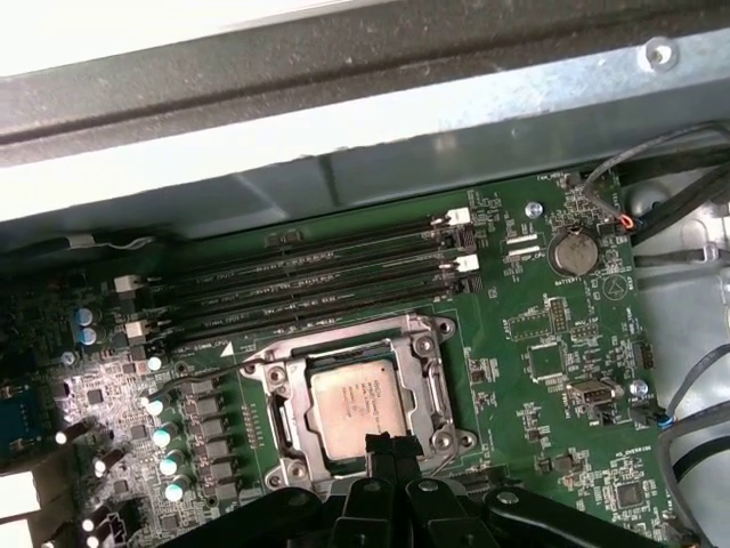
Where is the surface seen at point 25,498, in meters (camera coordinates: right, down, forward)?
(-0.139, 0.089, 0.183)

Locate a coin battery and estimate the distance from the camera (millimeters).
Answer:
[573,252], 208 millimeters

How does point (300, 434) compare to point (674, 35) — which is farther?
point (300, 434)

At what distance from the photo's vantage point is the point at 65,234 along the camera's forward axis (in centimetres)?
16.0

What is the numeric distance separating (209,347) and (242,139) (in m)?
0.17

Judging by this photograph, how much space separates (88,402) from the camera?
0.689 feet

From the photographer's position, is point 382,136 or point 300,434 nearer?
point 382,136

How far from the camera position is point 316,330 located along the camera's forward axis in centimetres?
21.1

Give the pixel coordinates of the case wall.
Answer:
[376,150]

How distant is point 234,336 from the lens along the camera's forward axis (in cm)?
21.1

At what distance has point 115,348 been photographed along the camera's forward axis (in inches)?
8.29

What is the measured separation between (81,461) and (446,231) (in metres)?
0.20

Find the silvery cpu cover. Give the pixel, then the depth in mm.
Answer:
[430,383], 208 mm

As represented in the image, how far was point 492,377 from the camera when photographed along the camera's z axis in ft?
0.71

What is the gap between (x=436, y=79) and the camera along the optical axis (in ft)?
0.21

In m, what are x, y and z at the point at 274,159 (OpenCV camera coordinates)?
(-0.013, -0.017, 0.064)

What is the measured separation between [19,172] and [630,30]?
0.09 metres

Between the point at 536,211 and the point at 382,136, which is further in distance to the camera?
the point at 536,211

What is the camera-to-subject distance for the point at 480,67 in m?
0.06
